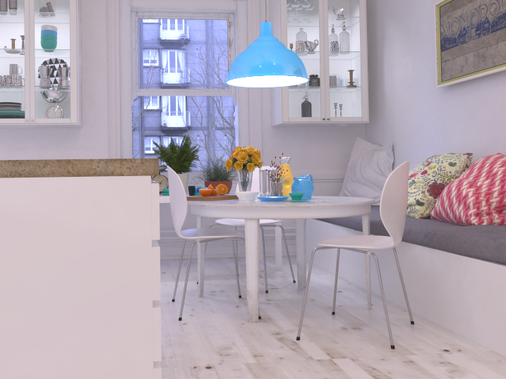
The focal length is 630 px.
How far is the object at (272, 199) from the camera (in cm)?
366.9
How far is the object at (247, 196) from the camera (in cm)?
380.4
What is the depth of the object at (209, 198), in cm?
398.3
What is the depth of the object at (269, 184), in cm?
407.0
